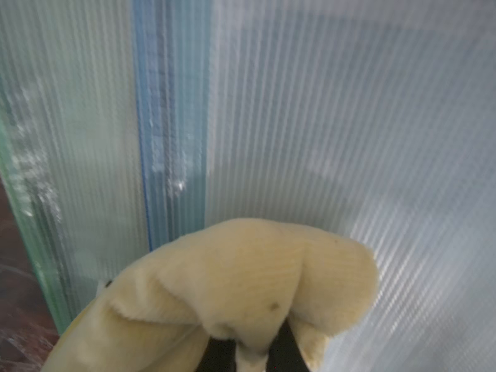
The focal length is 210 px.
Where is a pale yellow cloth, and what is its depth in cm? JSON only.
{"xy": [158, 304], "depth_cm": 7.8}
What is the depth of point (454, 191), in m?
0.087
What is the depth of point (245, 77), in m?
0.084
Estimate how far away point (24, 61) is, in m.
0.096
